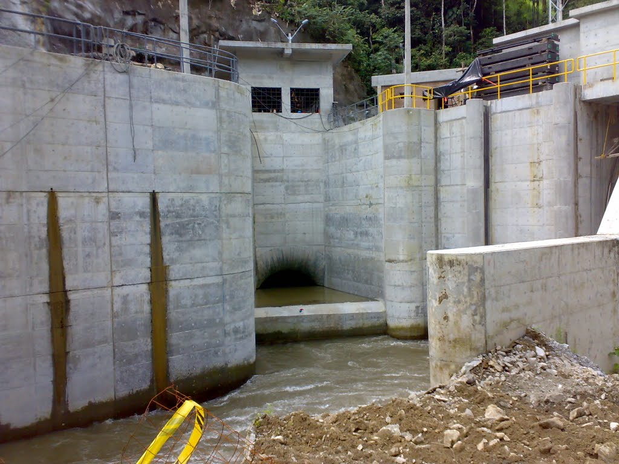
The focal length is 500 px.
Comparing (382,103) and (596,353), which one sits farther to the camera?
(382,103)

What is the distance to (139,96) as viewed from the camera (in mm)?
10148

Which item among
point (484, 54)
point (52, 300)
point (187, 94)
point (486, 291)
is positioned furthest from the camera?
point (484, 54)

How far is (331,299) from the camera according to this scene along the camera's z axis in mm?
17859

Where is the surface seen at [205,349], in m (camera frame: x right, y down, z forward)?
(-2.28, 2.57, 10.91)

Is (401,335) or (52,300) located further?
(401,335)

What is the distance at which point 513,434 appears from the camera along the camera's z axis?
556 cm

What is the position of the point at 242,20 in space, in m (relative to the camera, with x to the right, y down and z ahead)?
(-3.28, -10.38, 24.53)

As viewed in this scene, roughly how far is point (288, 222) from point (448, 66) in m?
19.1

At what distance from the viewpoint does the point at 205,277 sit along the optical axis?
11.0 metres

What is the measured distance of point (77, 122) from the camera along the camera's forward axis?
945 cm

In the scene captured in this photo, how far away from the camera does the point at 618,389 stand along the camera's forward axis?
22.5 feet

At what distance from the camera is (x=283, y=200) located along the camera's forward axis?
19828 millimetres

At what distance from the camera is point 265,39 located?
24.6 m

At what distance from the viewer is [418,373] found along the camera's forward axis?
1270cm

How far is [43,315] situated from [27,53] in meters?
4.70

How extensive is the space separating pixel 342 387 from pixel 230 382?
2.63 m

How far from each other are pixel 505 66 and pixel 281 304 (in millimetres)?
11215

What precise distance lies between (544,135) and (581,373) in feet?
27.7

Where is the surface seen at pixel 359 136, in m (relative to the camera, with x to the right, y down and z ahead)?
(1.76, -3.37, 17.67)

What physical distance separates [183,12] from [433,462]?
519 inches

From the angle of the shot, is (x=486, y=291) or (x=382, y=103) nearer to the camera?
(x=486, y=291)

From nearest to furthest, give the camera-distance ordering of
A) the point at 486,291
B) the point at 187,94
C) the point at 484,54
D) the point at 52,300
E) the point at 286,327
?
the point at 486,291, the point at 52,300, the point at 187,94, the point at 286,327, the point at 484,54
